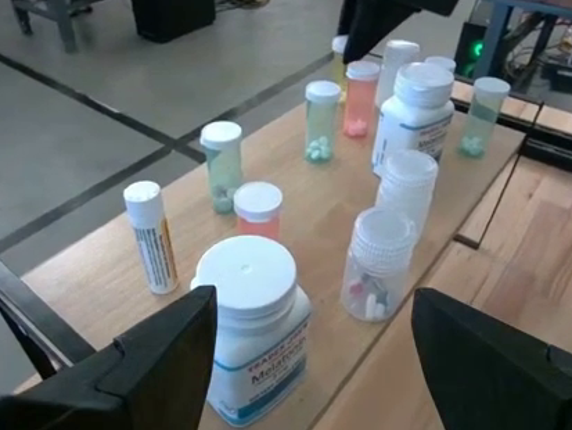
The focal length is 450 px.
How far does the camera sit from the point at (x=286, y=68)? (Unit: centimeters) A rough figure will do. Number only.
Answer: 287
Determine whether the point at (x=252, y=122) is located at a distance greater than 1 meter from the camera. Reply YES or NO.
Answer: YES
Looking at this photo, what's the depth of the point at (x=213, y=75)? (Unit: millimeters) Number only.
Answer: 2789
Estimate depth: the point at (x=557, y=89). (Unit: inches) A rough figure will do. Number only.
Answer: 94
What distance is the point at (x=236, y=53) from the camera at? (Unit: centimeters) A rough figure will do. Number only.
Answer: 306
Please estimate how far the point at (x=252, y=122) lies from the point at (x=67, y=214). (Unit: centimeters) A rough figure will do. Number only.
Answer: 103
